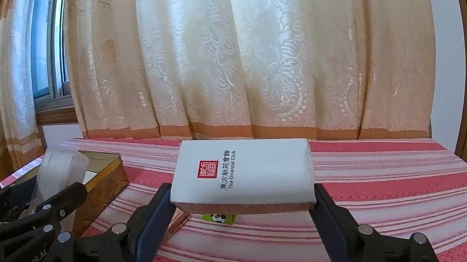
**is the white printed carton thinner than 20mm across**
no

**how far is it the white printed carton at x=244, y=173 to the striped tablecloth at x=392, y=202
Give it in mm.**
Approximately 262mm.

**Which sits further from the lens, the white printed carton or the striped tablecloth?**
The striped tablecloth, I'd say.

